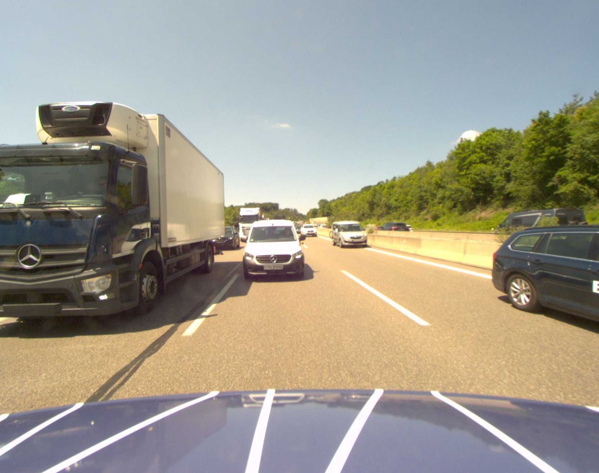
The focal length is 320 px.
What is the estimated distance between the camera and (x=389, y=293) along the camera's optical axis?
7803 mm

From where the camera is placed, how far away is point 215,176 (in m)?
12.1

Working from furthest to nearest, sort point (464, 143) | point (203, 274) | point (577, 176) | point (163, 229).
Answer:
1. point (464, 143)
2. point (577, 176)
3. point (203, 274)
4. point (163, 229)

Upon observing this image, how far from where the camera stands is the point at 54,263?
4.30 m

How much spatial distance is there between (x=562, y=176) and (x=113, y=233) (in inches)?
2049

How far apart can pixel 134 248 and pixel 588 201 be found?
51.1 m

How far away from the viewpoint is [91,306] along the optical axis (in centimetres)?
432

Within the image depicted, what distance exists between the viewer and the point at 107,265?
178 inches

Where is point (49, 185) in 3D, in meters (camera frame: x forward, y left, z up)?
(5.65, 4.80, 0.97)

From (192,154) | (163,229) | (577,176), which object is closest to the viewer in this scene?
(163,229)

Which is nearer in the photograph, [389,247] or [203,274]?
[203,274]

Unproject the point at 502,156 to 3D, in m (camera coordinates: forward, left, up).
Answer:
(54.69, -32.24, 12.88)

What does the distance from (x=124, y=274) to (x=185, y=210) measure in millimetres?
3200

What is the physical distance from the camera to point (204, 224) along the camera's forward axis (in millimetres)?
9922

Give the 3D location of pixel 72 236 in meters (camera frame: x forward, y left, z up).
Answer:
(4.27, 3.26, -0.01)

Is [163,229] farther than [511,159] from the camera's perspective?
No

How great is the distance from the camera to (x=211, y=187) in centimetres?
1108

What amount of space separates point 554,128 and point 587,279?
52619 mm

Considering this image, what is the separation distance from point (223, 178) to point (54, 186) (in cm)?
805

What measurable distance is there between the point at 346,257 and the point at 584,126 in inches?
1627

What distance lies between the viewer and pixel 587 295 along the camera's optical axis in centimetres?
447

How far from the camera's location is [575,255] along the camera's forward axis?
5227mm
